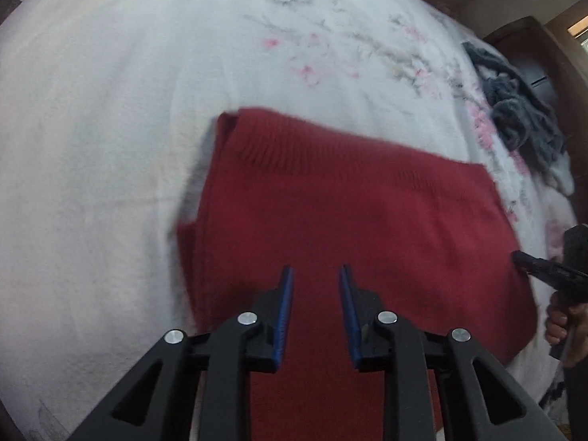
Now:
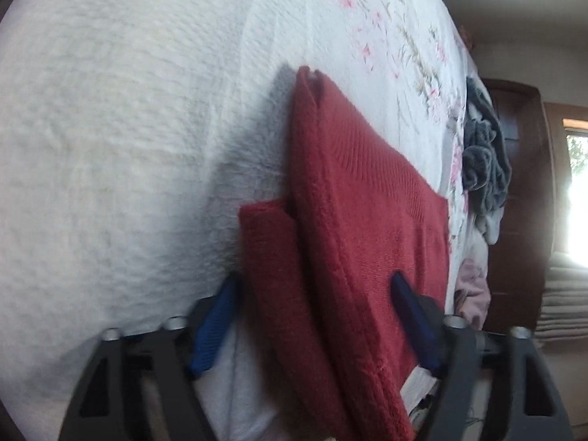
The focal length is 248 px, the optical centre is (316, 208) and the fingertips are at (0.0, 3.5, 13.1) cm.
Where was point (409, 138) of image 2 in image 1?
[396, 122]
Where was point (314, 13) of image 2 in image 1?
[235, 70]
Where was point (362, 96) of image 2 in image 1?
[311, 109]
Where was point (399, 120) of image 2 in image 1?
[373, 111]
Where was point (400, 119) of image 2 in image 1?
[375, 109]
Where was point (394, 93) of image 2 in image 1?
[357, 91]
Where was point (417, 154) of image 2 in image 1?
[415, 134]
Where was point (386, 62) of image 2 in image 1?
[336, 70]
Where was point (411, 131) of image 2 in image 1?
[398, 116]
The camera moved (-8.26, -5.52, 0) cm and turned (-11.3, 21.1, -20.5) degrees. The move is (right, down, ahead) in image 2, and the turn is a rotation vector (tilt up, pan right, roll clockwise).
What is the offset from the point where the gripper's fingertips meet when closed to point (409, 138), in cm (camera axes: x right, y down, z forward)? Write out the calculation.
Same point in image 1: (396, 122)
Lens distortion: small
Without the rotation = (396, 122) rotated by (11.3, -21.1, 20.5) degrees = (340, 91)
Parallax in x = 340 − 409 = -69 px
Pixels from centre = 340 − 316 = 24 px
Depth = (focal length × move right − pixels from centre × move ahead) ÷ parallax = (248 × (-8.26) − 24 × 0) ÷ (-69) = (-2048.48 − 0) ÷ (-69) = -2048.48 ÷ (-69) = 29.7 cm
Right of the camera ≈ 12.1 cm
Down from the camera ≈ -9.2 cm
From the fingertips = (right, down, depth) − fingertips = (12.1, -9.2, 29.7) − (0.0, 3.5, 13.1) = (12.1, -12.7, 16.6) cm
Between the fingers? no
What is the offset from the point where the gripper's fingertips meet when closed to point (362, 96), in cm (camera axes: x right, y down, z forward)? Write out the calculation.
Same point in image 1: (311, 109)
Lens distortion: small
Without the rotation = (311, 109) rotated by (11.3, -21.1, 20.5) degrees = (263, 27)
Parallax in x = 263 − 362 = -99 px
Pixels from centre = 263 − 316 = -53 px
Depth = (focal length × move right − pixels from centre × move ahead) ÷ parallax = (248 × (-8.26) − (-53) × 0) ÷ (-99) = (-2048.48 − 0) ÷ (-99) = -2048.48 ÷ (-99) = 20.7 cm
Right of the camera ≈ 4.2 cm
Down from the camera ≈ -10.2 cm
From the fingertips = (right, down, depth) − fingertips = (4.2, -10.2, 20.7) − (0.0, 3.5, 13.1) = (4.2, -13.7, 7.6) cm
Between the fingers? no
